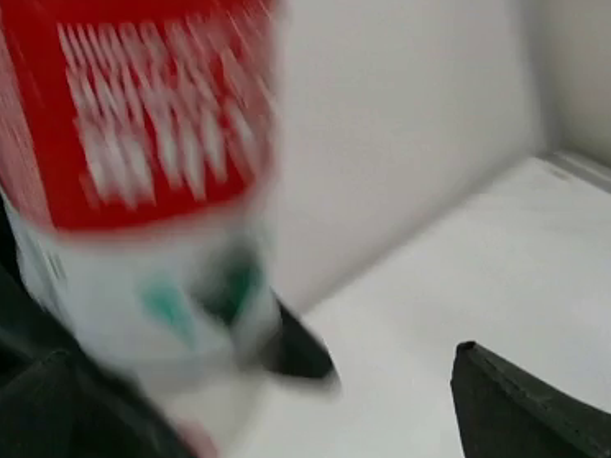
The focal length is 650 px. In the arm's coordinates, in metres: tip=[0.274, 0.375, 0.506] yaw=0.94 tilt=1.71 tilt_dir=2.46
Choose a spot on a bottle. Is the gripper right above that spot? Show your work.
Bottle: pixel (109, 2)
Where the gripper would land: below the picture
Error right in the picture ≈ 0.004 m
Error up in the picture ≈ 0.010 m
Picture right, in the arm's axes = (cos(yaw), sin(yaw)) = (cos(0.94), sin(0.94)) = (0.590, 0.808)
Picture up, in the arm's axes = (-sin(yaw), cos(yaw)) = (-0.808, 0.590)
Move = error right × picture right + error up × picture up = 0.004 × (0.590, 0.808) + 0.010 × (-0.808, 0.590) = (-0.006, 0.009) m
Target = tip + move = (0.274, 0.375) + (-0.006, 0.009) = (0.268, 0.384) m
Length of the move = √((-0.006)² + 0.009²) = 0.011 m
Lined up (within 0.02 m)? 0.011 < 0.02, so yes
